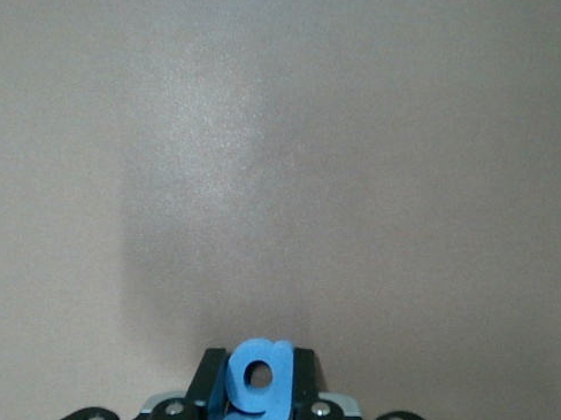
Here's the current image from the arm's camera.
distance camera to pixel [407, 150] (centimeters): 16.7
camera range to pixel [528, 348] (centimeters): 15.6
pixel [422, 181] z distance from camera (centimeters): 16.5
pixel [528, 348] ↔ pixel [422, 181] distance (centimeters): 7.0
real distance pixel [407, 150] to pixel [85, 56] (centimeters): 13.1
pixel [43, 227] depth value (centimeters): 16.9
